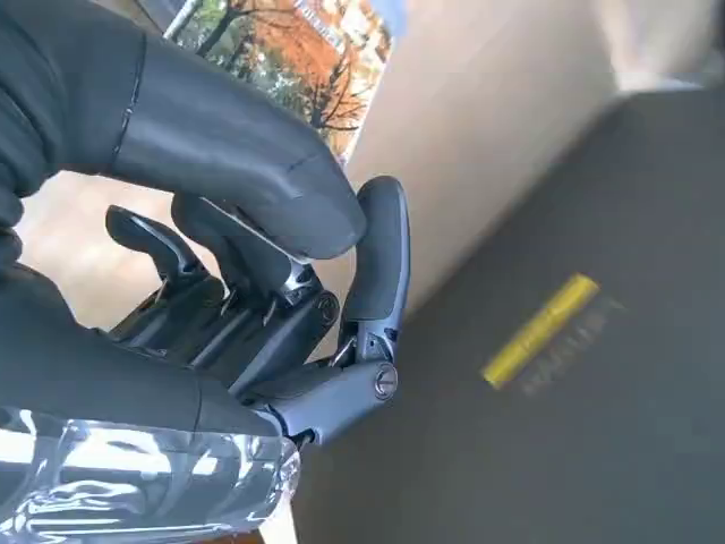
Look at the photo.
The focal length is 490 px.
How much distance separates the camera from point <441, 510>? Answer: It's roughly 0.229 m from the lens.
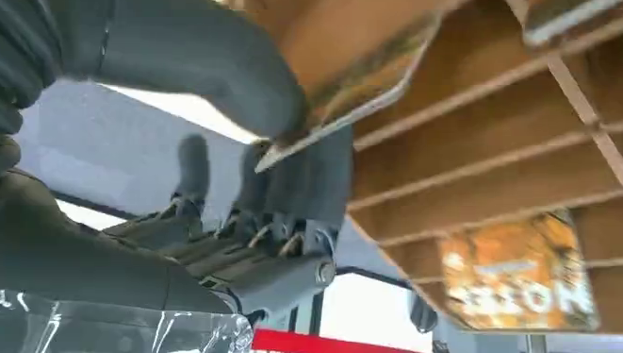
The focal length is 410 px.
How much distance separates the camera from point <399, 323>? Answer: It's roughly 3.525 m from the lens.
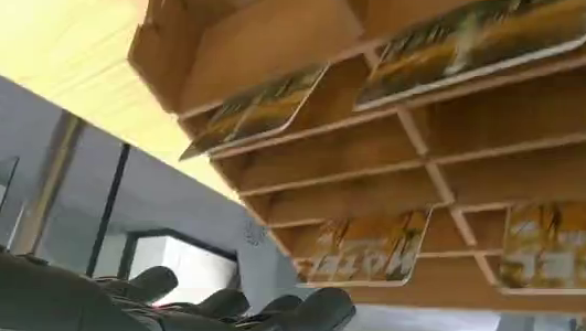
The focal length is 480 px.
How much distance separates the camera from the card at <479, 31>? Answer: It's roughly 0.130 m from the lens.
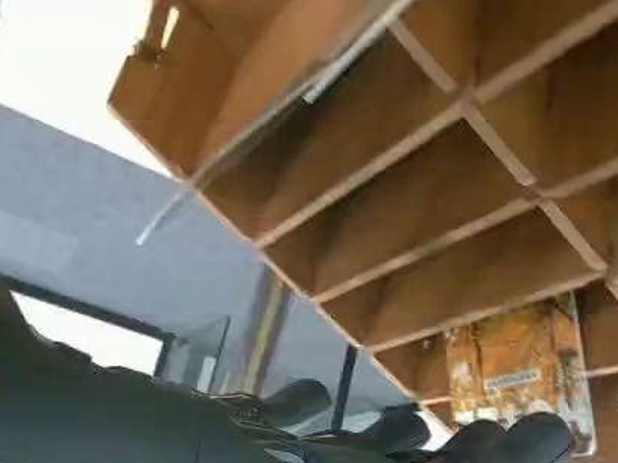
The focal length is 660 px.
How much distance separates the camera from point <406, 185>? Answer: It's roughly 0.197 m from the lens.
